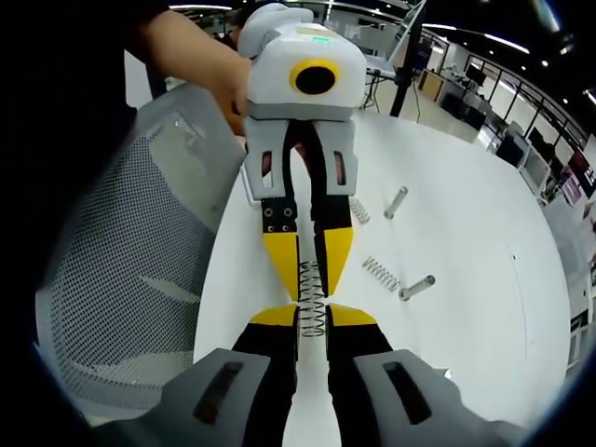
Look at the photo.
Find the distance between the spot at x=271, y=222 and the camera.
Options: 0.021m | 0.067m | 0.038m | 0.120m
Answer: 0.120m
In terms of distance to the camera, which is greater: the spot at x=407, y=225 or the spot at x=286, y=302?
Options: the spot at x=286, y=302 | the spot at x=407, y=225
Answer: the spot at x=407, y=225
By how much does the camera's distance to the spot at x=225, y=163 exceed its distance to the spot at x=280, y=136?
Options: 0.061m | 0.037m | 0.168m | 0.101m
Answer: 0.168m
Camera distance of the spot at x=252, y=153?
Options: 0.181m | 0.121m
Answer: 0.121m
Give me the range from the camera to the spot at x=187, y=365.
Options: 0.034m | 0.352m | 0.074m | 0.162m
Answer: 0.162m
